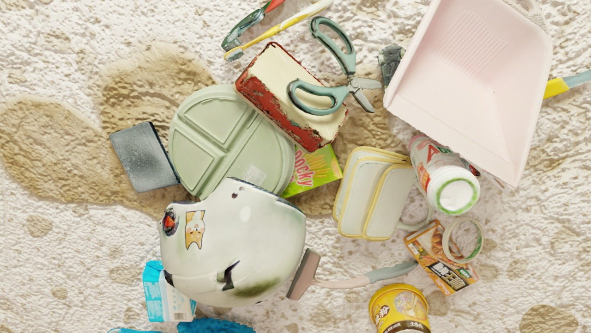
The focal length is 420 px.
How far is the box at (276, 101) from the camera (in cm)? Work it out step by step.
Edge pixels: (250, 62), (335, 137)
Actual size ~ 17.5 cm
Size in pixels = sqrt((335 - 250)**2 + (137 - 62)**2) = 113 px
Distance from the camera = focal length * actual size / size in pixels = 420 * 17.5 / 113 = 65.0 cm
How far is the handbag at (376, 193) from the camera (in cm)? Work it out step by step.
Edge pixels: (332, 209), (432, 209)
Actual size ~ 17.7 cm
Size in pixels = 432 - 332 = 100 px
Distance from the camera = focal length * actual size / size in pixels = 420 * 17.7 / 100 = 74.3 cm
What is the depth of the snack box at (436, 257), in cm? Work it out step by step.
Edge pixels: (419, 229), (463, 288)
Actual size ~ 14.0 cm
Size in pixels = sqrt((463 - 419)**2 + (288 - 229)**2) = 74 px
Distance from the camera = focal length * actual size / size in pixels = 420 * 14.0 / 74 = 79.5 cm
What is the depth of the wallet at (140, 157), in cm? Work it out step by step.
Edge pixels: (129, 127), (159, 188)
Actual size ~ 11.8 cm
Size in pixels = sqrt((159 - 129)**2 + (188 - 127)**2) = 68 px
Distance from the camera = focal length * actual size / size in pixels = 420 * 11.8 / 68 = 72.9 cm
